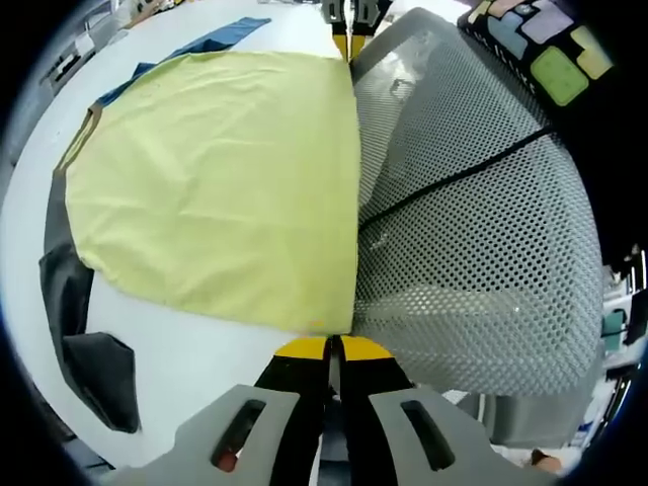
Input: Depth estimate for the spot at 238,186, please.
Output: About 161 millimeters.
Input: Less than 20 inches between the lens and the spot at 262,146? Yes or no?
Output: Yes
